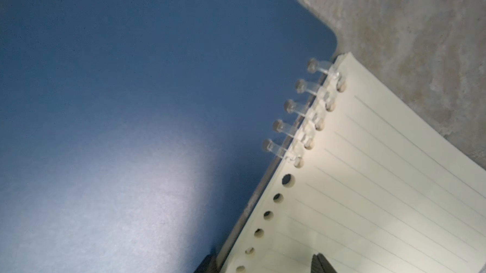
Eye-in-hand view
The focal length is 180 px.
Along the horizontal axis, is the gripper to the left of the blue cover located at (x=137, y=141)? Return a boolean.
False

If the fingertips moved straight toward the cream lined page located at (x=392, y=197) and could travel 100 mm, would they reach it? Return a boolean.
True

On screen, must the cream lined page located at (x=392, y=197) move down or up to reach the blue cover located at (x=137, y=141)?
Up

